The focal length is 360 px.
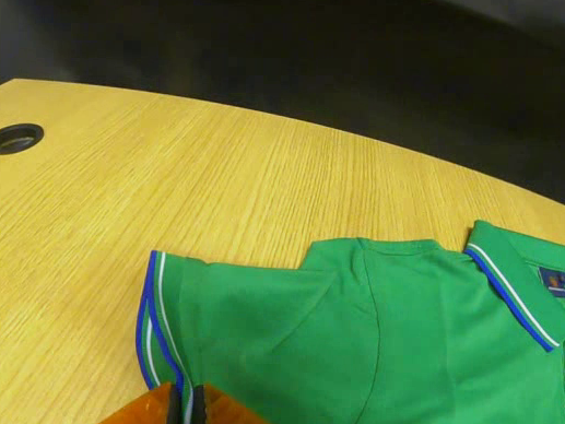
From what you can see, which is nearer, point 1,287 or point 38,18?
point 1,287

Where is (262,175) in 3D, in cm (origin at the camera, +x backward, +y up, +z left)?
(-28.0, 3.3, 1.5)

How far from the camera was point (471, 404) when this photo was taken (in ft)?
0.470

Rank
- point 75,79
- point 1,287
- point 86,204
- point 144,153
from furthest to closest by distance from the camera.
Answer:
point 75,79 > point 144,153 > point 86,204 > point 1,287

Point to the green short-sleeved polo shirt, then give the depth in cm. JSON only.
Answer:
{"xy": [428, 378], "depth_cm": 15.7}

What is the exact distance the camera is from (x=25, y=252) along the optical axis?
17.0 centimetres

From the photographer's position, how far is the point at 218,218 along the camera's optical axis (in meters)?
0.229

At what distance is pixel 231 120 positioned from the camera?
34.7 cm

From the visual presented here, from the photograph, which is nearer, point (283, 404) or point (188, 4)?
point (283, 404)

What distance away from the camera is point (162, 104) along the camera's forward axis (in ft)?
1.162

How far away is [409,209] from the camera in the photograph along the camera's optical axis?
0.282 m

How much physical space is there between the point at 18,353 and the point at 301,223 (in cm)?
19.6

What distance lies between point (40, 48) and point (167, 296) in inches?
17.00

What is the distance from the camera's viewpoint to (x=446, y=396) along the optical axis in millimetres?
148

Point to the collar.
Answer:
(556,281)

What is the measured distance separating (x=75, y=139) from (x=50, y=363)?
0.240m

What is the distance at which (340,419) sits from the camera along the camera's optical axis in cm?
13.2

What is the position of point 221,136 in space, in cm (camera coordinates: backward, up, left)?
(-31.9, 8.2, 5.5)
